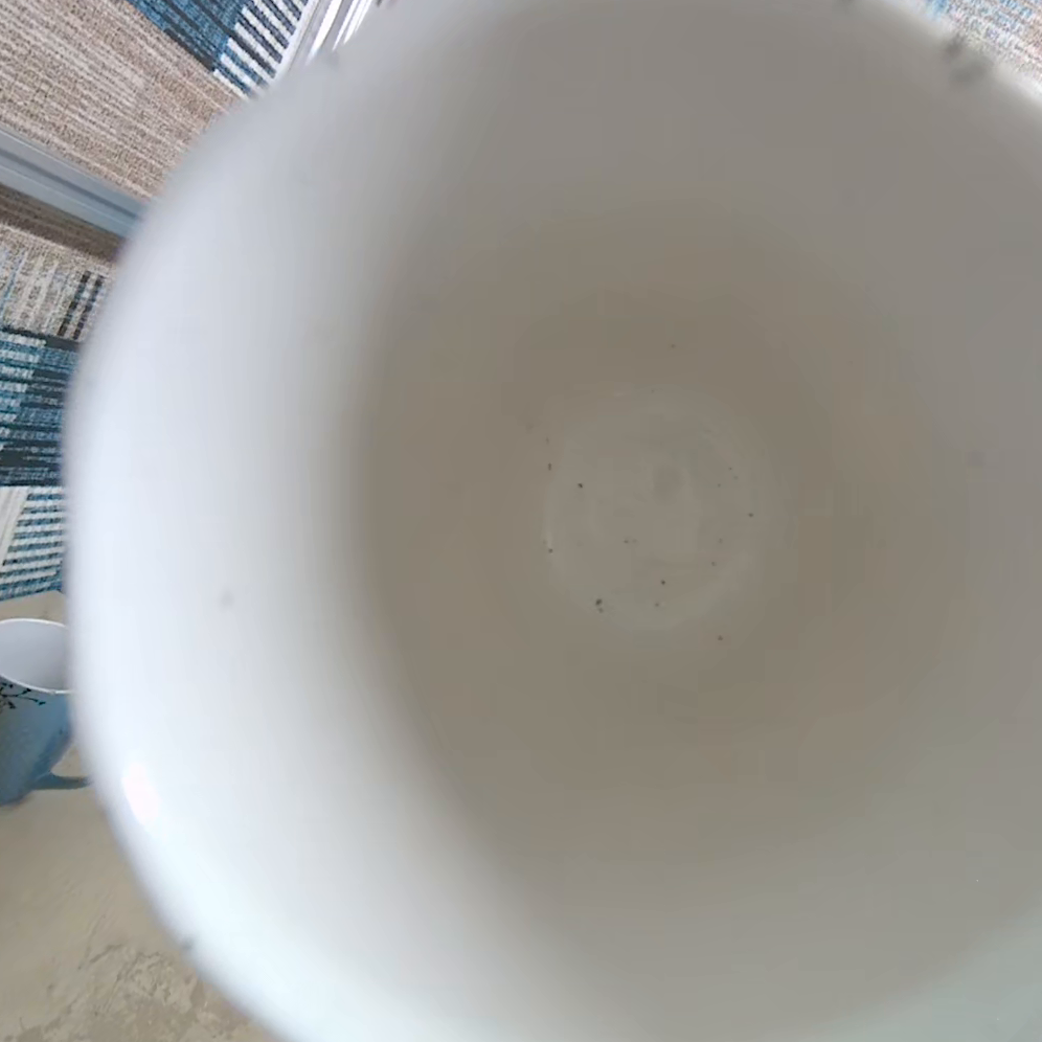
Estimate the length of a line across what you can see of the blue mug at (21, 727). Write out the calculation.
Physical size ≈ 11.6 cm
Edge pixels: (7, 619), (30, 792)
Size in the image = √((30 − 7)² + (792 − 619)²) = 175 px
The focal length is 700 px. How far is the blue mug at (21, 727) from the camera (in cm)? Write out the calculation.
Distance from the camera = focal length × physical size ÷ size in the image = 700 × 11.6 ÷ 175 = 46.4 cm
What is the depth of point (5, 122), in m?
0.494
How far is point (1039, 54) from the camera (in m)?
0.617
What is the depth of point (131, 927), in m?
0.478
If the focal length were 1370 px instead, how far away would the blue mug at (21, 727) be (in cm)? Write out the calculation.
Distance from the camera = focal length × physical size ÷ size in the image = 1370 × 11.6 ÷ 175 = 90.8 cm
